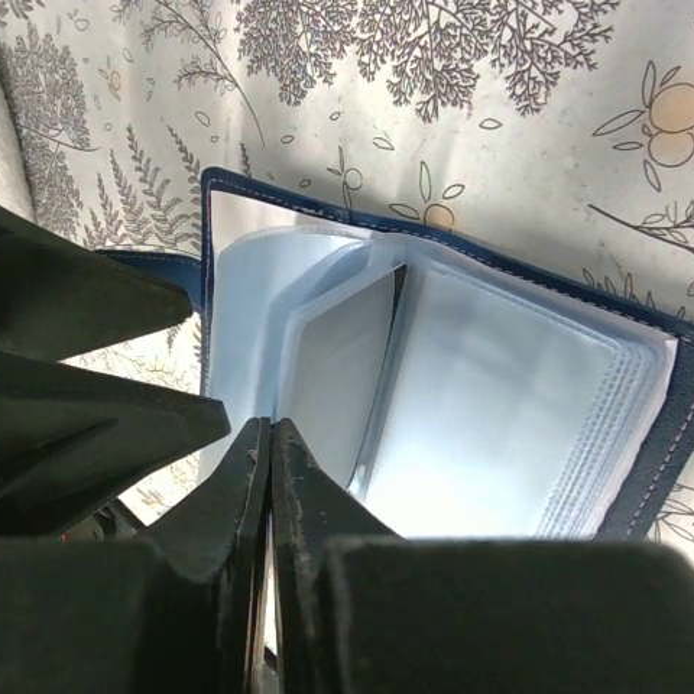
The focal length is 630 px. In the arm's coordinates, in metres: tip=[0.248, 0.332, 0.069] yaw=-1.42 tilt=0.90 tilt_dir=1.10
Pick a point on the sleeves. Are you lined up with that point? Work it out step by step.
Sleeves: at (466, 420)
Going straight down, the gripper lands at: (415, 361)
Gap right in the picture ≈ 0.018 m
Gap up in the picture ≈ -0.013 m
Picture right, in the arm's axes = (cos(yaw), sin(yaw)) = (cos(-1.42), sin(-1.42)) = (0.150, -0.989)
Picture up, in the arm's axes = (-sin(yaw), cos(yaw)) = (0.989, 0.150)
Move = gap right * picture right + gap up * picture up = 0.018 * (0.150, -0.989) + (-0.013) * (0.989, 0.150) = (-0.010, -0.020) m
New position = tip + move = (0.248, 0.332) + (-0.010, -0.020) = (0.238, 0.312) m
Length of the move = sqrt((-0.010)^2 + (-0.020)^2) = 0.022 m
Lined up (within 0.02 m)? 0.022 >= 0.02, so no
